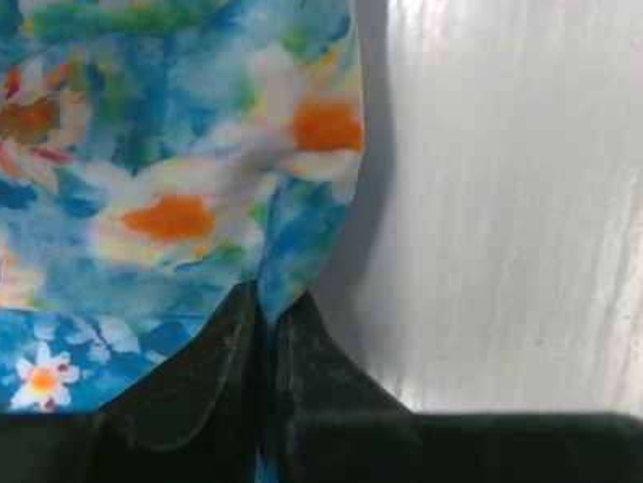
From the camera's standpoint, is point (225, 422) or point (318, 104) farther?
point (318, 104)

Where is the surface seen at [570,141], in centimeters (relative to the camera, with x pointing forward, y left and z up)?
(13.4, -5.2, 2.1)

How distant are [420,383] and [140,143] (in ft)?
0.281

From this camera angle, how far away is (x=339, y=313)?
15.5 cm

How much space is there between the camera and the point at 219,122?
129 mm

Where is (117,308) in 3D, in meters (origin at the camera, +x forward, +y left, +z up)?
(0.147, 0.048, -0.016)

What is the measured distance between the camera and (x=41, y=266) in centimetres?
14.4

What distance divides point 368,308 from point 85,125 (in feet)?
0.252

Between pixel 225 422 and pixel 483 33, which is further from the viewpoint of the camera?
pixel 483 33

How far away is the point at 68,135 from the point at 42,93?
0.011m

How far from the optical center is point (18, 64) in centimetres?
13.9

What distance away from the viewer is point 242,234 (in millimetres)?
137

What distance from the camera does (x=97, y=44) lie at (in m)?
0.132

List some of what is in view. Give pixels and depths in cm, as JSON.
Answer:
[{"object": "cloth", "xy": [148, 140], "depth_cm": 13.2}]

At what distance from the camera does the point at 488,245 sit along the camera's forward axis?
0.143 m

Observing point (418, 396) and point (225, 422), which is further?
point (418, 396)

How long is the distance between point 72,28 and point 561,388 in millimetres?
136

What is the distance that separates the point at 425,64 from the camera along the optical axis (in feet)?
0.451
